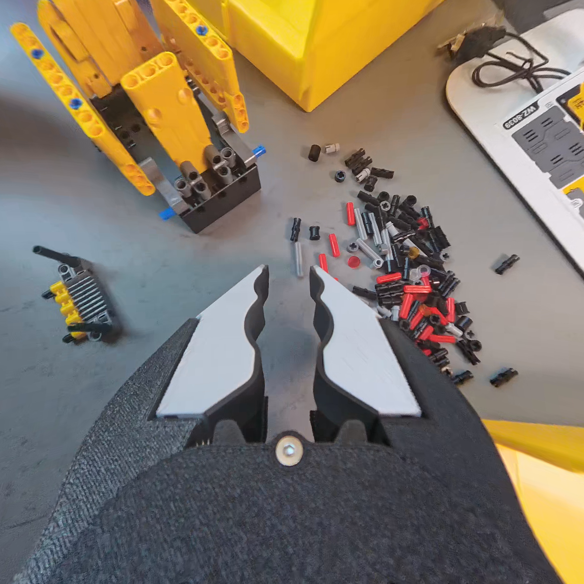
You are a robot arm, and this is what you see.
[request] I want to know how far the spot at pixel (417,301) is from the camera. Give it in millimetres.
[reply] Around 158 millimetres.
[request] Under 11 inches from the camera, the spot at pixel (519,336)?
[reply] yes
